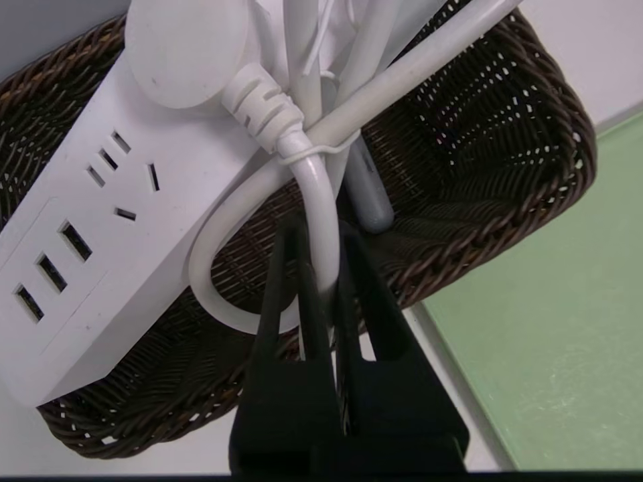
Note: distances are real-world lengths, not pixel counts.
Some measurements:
Measure how far the spot at (624, 449) and the spot at (149, 381) are from each other. Say it as you would aloud. Twenty-nine centimetres.
What's the range from the camera to the spot at (624, 449)? Say it as you would aloud. Twenty-eight centimetres.
Find the distance between the spot at (464, 193) and the camera. Say it as you would aloud. Twenty-seven centimetres.
How far does the camera sit from the spot at (169, 375)? Say it as you would aloud. Twenty-three centimetres.
How distant is the spot at (451, 170) from the spot at (169, 375)? Say it as you would aloud. Twenty-two centimetres.
Estimate the real-world distance between the spot at (464, 193) and the spot at (495, 290). Say it as you would aloud. Seven centimetres.
In terms of depth, which comes first from the camera: the spot at (149, 381) or the spot at (451, 170)? The spot at (149, 381).
